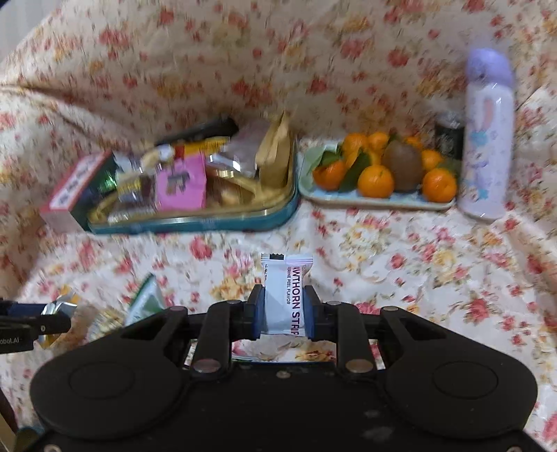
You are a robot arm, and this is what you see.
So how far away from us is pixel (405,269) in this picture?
21.4 cm
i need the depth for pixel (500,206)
22.0 cm
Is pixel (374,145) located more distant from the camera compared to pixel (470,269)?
yes
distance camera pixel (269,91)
32.6 cm
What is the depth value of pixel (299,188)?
28.5 cm
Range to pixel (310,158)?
33.7 cm
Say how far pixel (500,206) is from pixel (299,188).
23.8 cm
